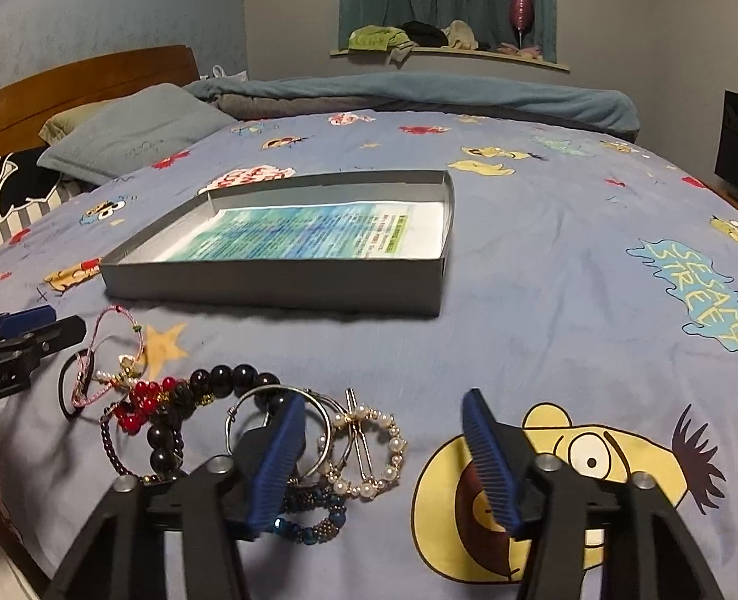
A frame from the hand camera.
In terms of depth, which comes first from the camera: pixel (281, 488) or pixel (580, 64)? pixel (281, 488)
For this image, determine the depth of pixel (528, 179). 410 mm
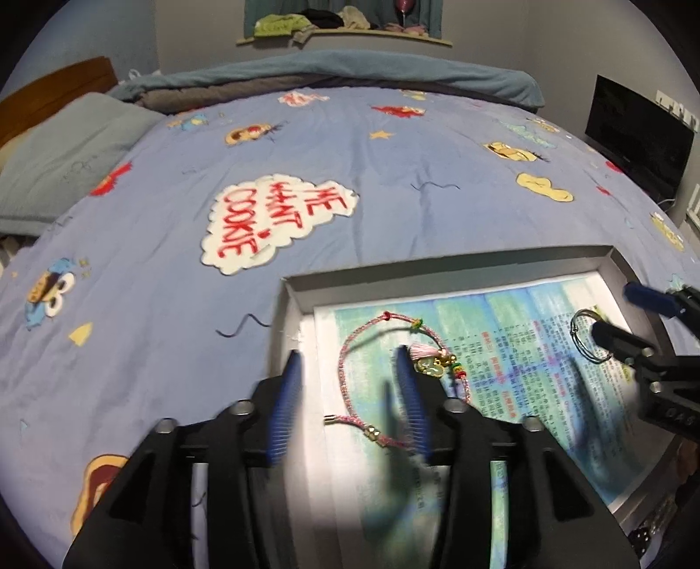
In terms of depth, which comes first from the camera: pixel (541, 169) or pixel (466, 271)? pixel (466, 271)
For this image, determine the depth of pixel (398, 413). 130 mm
